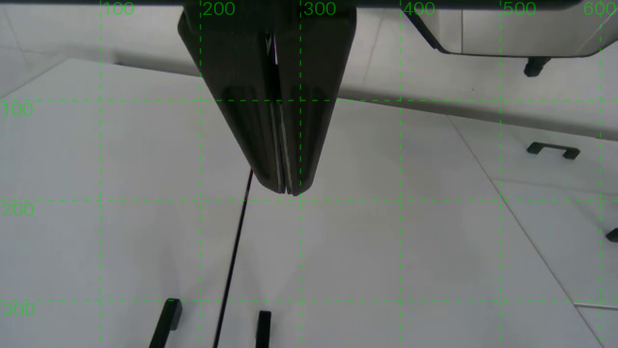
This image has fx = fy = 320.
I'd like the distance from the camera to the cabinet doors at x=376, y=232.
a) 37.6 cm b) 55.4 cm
a
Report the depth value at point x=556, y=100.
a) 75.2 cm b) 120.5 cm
a
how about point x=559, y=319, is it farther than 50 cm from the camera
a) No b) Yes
a
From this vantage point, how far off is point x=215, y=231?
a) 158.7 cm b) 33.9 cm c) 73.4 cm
b
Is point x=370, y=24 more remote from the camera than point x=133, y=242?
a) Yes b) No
a
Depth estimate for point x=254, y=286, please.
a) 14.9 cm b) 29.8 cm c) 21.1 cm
b
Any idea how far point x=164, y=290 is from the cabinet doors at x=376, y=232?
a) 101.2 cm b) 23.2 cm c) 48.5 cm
b
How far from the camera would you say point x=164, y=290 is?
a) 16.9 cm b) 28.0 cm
b
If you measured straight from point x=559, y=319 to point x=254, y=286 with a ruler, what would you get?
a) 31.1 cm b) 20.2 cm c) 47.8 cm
a
